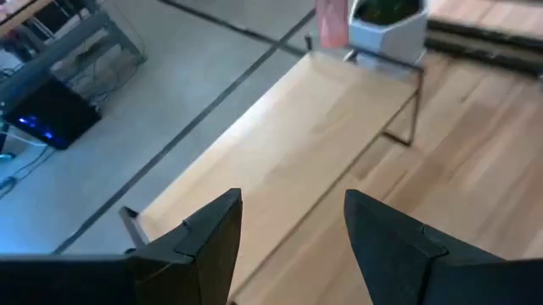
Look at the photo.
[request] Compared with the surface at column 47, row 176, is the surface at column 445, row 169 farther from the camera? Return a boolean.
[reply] false
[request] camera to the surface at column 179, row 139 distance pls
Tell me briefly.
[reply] Around 2.01m.
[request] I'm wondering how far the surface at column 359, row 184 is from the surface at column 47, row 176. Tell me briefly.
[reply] Straight line: 2.85m.
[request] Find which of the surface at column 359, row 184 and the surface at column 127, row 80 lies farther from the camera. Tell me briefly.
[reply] I think the surface at column 127, row 80.
